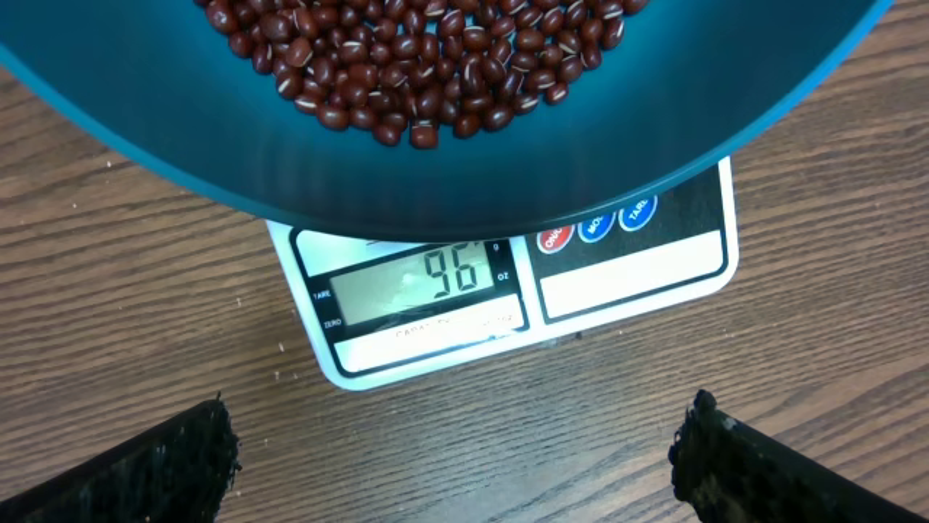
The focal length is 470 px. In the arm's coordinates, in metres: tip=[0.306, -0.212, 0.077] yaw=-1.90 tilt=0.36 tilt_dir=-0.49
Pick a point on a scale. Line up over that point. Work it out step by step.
Scale: at (414, 307)
Going straight down, the gripper lands at: (451, 340)
Error right in the image ≈ -0.013 m
Error up in the image ≈ 0.013 m
Image right, in the arm's axes = (cos(yaw), sin(yaw)) = (cos(-1.90), sin(-1.90)) = (-0.323, -0.946)
Image up, in the arm's axes = (-sin(yaw), cos(yaw)) = (0.946, -0.323)
Move = error right × image right + error up × image up = -0.013 × (-0.323, -0.946) + 0.013 × (0.946, -0.323) = (0.016, 0.008) m
Goal = tip + move = (0.306, -0.212) + (0.016, 0.008) = (0.322, -0.204) m
Length of the move = √(0.016² + 0.008²) = 0.018 m
Lined up before moving (within 0.02 m)? 0.018 < 0.02, so yes
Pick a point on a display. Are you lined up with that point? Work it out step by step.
Display: at (443, 273)
Going straight down, the gripper lands at: (451, 340)
Error right in the image ≈ -0.003 m
Error up in the image ≈ 0.024 m
Image right, in the arm's axes = (cos(yaw), sin(yaw)) = (cos(-1.90), sin(-1.90)) = (-0.323, -0.946)
Image up, in the arm's axes = (-sin(yaw), cos(yaw)) = (0.946, -0.323)
Move = error right × image right + error up × image up = -0.003 × (-0.323, -0.946) + 0.024 × (0.946, -0.323) = (0.024, -0.005) m
Goal = tip + move = (0.306, -0.212) + (0.024, -0.005) = (0.330, -0.217) m
Length of the move = √(0.024² + (-0.005)²) = 0.025 m
Lined up (within 0.02 m)? 0.025 ≥ 0.02, so no
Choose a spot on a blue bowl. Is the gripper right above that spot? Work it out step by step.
Blue bowl: at (714, 64)
Going straight down, the gripper lands at: (451, 340)
Error right in the image ≈ 0.051 m
Error up in the image ≈ 0.074 m
Image right, in the arm's axes = (cos(yaw), sin(yaw)) = (cos(-1.90), sin(-1.90)) = (-0.323, -0.946)
Image up, in the arm's axes = (-sin(yaw), cos(yaw)) = (0.946, -0.323)
Move = error right × image right + error up × image up = 0.051 × (-0.323, -0.946) + 0.074 × (0.946, -0.323) = (0.054, -0.072) m
Goal = tip + move = (0.306, -0.212) + (0.054, -0.072) = (0.360, -0.284) m
Length of the move = √(0.054² + (-0.072)²) = 0.090 m
Lined up (within 0.02 m)? 0.090 ≥ 0.02, so no
